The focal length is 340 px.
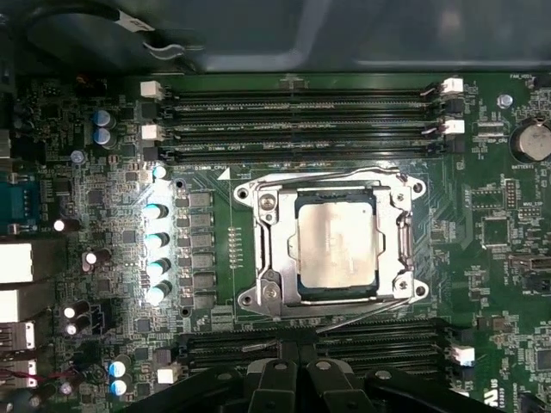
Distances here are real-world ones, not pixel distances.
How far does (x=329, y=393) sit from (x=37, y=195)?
166mm

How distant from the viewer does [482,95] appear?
188 millimetres

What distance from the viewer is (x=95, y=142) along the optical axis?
0.572 feet

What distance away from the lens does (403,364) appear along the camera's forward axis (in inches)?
7.18

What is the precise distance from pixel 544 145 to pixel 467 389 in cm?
14.1

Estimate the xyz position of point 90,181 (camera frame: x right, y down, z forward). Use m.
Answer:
(-0.094, -0.015, 0.174)

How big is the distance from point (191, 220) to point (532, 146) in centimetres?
18.7

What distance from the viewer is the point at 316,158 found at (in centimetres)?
18.1

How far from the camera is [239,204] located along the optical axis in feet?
0.589

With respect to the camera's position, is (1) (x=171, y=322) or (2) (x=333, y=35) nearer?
(2) (x=333, y=35)

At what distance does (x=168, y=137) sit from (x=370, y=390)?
136 mm

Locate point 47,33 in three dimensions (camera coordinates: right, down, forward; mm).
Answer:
(-89, -70, 133)

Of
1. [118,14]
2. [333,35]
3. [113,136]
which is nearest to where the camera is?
[118,14]

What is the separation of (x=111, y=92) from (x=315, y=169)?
113 millimetres

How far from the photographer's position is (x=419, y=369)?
18.3cm

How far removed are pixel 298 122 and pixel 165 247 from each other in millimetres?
95

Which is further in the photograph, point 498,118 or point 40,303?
point 498,118

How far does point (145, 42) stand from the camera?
0.148m

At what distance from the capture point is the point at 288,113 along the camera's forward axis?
0.179 meters

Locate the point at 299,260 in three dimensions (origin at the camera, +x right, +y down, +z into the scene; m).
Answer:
(0.013, 0.025, 0.175)

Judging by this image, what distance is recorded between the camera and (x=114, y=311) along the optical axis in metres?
0.176

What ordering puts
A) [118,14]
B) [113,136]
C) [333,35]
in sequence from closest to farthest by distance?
[118,14] < [333,35] < [113,136]

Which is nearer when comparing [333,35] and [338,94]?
[333,35]
